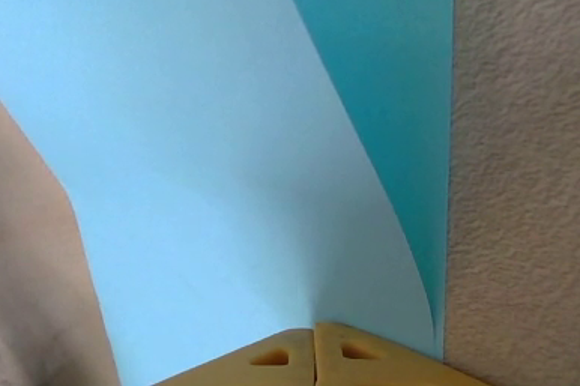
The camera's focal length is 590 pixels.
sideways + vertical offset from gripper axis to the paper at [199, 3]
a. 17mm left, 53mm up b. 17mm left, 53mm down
a. 17mm left, 53mm up
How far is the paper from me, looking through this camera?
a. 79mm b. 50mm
a. 79mm
